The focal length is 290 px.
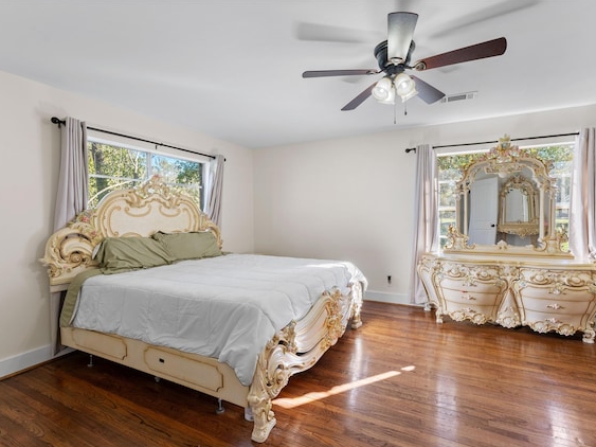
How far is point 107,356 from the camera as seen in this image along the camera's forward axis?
2.45 metres

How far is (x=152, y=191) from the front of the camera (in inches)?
145

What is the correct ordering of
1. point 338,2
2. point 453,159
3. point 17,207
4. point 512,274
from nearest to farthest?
point 338,2 → point 17,207 → point 512,274 → point 453,159

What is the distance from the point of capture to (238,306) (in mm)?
1866

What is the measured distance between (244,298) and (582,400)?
2446mm

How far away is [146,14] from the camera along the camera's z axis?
5.92 feet

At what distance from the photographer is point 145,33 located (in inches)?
78.6

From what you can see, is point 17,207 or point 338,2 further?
point 17,207

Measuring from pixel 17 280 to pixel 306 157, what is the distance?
3.80 meters

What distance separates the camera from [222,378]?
186cm

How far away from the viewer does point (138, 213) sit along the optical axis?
3474mm

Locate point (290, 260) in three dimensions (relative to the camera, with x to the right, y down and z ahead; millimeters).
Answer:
(-84, 442, 3560)

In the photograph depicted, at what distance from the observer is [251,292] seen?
2034 millimetres

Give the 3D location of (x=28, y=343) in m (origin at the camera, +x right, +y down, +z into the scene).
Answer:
(-2.39, 1.07, 2.68)

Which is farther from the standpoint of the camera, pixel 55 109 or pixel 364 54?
pixel 55 109

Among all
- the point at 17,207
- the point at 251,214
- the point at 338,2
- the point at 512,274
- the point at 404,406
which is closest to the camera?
the point at 338,2

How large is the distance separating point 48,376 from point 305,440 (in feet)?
7.49

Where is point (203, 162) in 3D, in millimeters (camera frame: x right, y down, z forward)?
(-1409, -919, 4440)

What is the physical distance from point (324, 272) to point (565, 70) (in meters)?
2.71

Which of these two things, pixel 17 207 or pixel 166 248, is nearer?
pixel 17 207

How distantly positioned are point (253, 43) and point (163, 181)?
2.37m

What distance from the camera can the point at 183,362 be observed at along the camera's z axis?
2023 mm

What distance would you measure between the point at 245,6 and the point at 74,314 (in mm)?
2780
